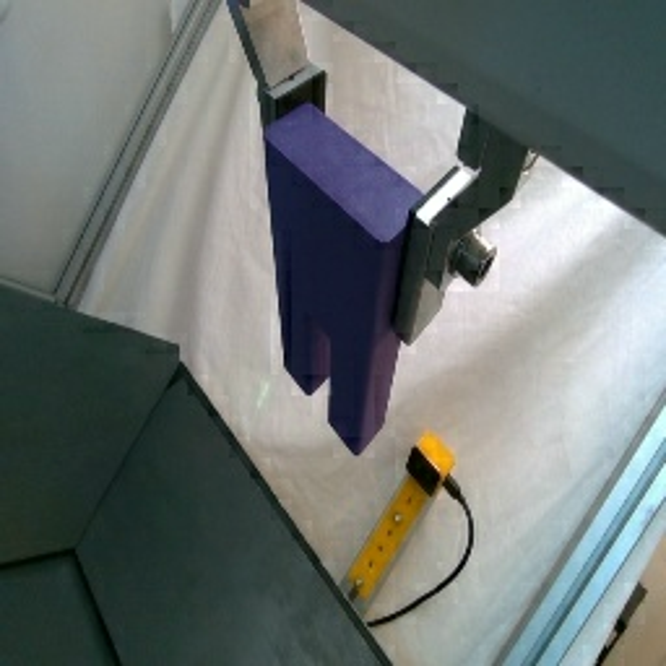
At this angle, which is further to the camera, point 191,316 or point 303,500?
point 191,316

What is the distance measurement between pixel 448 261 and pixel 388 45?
0.045m

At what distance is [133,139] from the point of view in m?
0.863

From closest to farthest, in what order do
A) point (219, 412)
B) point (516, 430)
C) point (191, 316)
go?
point (516, 430), point (219, 412), point (191, 316)

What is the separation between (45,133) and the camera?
2.487 feet

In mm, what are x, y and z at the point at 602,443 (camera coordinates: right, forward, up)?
(321, 468, -94)

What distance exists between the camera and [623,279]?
19.51 inches

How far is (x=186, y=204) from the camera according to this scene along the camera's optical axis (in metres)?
0.778

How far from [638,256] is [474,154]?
1.755 ft

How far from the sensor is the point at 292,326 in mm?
168

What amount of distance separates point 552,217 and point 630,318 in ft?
0.437

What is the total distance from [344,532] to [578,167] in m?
0.551

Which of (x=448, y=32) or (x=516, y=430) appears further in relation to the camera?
(x=516, y=430)

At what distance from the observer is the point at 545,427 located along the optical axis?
19.49 inches

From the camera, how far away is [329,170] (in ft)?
0.385

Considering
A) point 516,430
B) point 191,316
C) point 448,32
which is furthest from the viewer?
point 191,316

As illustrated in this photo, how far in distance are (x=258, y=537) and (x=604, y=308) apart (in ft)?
1.551

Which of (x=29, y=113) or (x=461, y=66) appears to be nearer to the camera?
(x=461, y=66)

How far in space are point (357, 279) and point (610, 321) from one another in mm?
503

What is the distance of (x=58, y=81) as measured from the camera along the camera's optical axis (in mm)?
740

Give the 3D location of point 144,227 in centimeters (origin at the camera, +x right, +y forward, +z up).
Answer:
(-37.0, 83.0, 16.6)

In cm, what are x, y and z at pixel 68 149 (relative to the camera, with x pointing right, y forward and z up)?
(-50.8, 79.9, 27.7)

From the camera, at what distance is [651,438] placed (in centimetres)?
43.5
